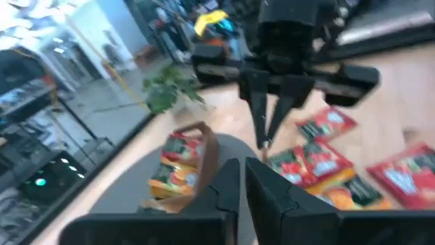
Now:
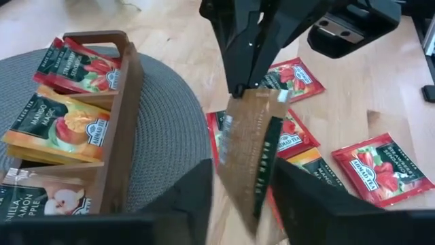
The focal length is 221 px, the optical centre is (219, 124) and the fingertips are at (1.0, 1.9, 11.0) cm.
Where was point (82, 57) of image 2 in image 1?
[182, 140]
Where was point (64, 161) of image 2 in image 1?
[174, 194]
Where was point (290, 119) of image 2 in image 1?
[326, 151]
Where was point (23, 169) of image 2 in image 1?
[156, 200]
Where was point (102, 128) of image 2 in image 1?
[193, 177]
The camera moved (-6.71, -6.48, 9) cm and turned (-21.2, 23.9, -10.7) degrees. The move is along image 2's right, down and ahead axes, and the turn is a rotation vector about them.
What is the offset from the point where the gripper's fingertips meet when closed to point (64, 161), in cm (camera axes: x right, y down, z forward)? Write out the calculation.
Match in image 1: (174, 194)
Lens distortion: small
With the camera's turn undone = (174, 194) rotated by (21.2, -23.9, 10.7) degrees = (59, 94)
Shift in y = 94 − 161 = -67 px
Pixels from centre = 94 − 124 = -30 px
Depth = (focal length × move down − pixels from centre × move ahead) / shift = (221 × (-6.48) − (-30) × 9) / (-67) = (-1432.08 − (-270)) / (-67) = -1162.08 / (-67) = 17.3 cm
Right of the camera ≈ -12.3 cm
Down from the camera ≈ 2.9 cm
From the fingertips = (right, down, depth) − fingertips = (-12.3, 2.9, 17.3) − (1.0, 1.9, 11.0) = (-13.3, 1.0, 6.3) cm
If I closed now, would that point be between the fingertips? no
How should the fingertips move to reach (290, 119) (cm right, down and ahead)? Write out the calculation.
Match in image 1: (326, 151)
Lens distortion: small
With the camera's turn undone = (326, 151) rotated by (21.2, -23.9, 10.7) degrees = (228, 78)
Shift in x = 228 − 290 = -62 px
Pixels from centre = 228 − 219 = 9 px
Depth = (focal length × move right − pixels from centre × move ahead) / shift = (221 × (-6.71) − 9 × 9) / (-62) = (-1482.91 − 81) / (-62) = -1563.91 / (-62) = 25.2 cm
Right of the camera = (x − centre x) × depth / focal length = (290 − 219) × 25.2 / 221 = 8.1 cm
Down from the camera = (y − centre y) × depth / focal length = (119 − 124) × 25.2 / 221 = -0.6 cm
From the fingertips = (right, down, depth) − fingertips = (8.1, -0.6, 25.2) − (1.0, 1.9, 11.0) = (7.1, -2.5, 14.2) cm
If I closed now, would that point be between the fingertips? no
